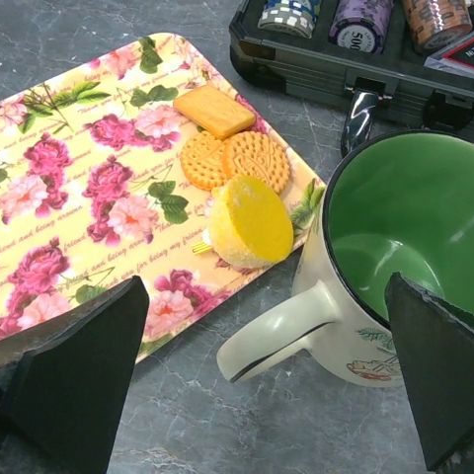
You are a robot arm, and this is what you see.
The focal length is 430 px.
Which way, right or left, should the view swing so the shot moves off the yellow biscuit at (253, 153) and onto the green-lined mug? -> right
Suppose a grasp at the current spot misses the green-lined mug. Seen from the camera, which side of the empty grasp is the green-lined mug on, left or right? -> right
